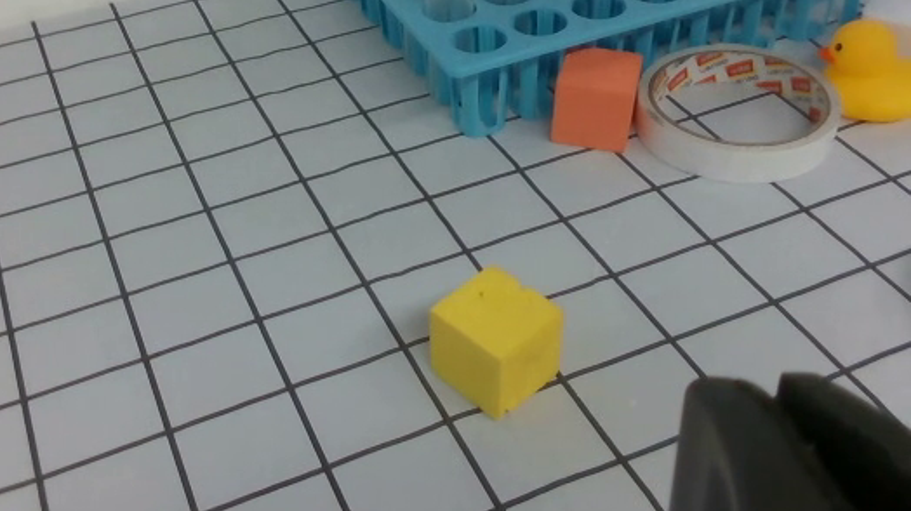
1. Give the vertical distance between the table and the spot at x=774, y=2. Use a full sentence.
Relative to the table, the height of the spot at x=774, y=2 is 24 mm.
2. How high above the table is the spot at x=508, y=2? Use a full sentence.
Relative to the table, the height of the spot at x=508, y=2 is 51 mm.
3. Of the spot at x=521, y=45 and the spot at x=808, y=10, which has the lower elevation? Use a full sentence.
Of the spot at x=521, y=45 and the spot at x=808, y=10, the spot at x=808, y=10 is lower.
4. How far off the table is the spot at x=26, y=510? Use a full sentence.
The spot at x=26, y=510 is 0 mm above the table.
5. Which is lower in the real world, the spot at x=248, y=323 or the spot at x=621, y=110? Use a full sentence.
Of the spot at x=248, y=323 and the spot at x=621, y=110, the spot at x=248, y=323 is lower.
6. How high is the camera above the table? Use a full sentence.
The camera is 308 mm above the table.
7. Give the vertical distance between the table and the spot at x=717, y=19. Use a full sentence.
Relative to the table, the height of the spot at x=717, y=19 is 26 mm.
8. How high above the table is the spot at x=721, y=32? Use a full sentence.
The spot at x=721, y=32 is 17 mm above the table.
